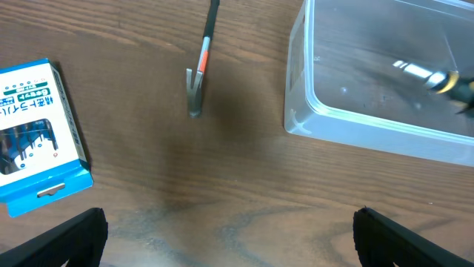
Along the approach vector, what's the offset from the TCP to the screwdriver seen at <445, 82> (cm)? 18.8cm
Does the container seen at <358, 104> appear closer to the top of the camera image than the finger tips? yes
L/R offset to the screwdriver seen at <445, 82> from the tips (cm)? 22.7cm right
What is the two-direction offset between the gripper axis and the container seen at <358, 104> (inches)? 6.6in right, then 1.5in down
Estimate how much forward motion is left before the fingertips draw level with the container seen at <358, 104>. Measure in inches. 9.7in
